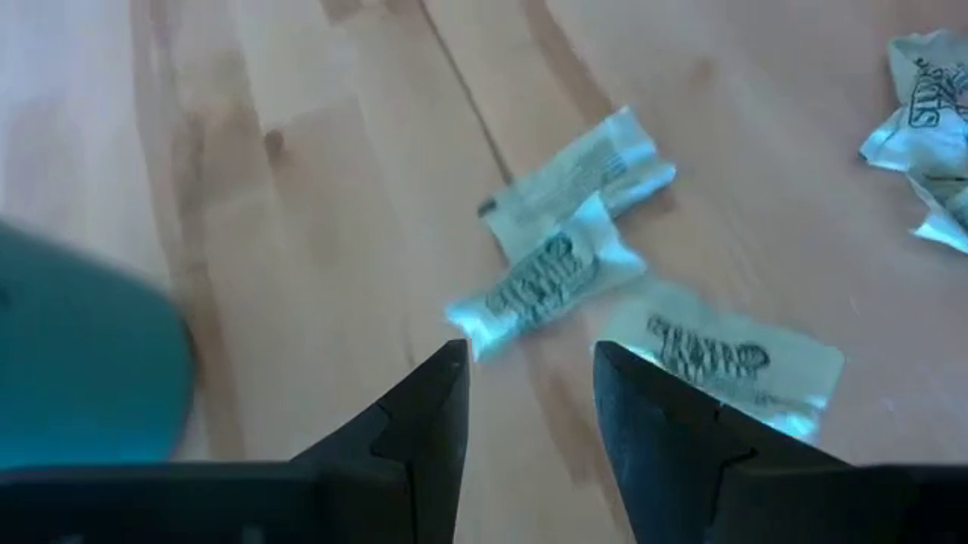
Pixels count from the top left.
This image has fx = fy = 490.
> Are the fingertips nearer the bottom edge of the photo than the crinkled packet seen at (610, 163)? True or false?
true
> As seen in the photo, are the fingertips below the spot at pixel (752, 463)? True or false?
false
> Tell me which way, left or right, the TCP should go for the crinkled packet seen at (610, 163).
right
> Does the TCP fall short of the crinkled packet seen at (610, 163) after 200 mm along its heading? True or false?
false
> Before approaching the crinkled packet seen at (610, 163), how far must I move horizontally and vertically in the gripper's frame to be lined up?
right 30 mm and up 35 mm
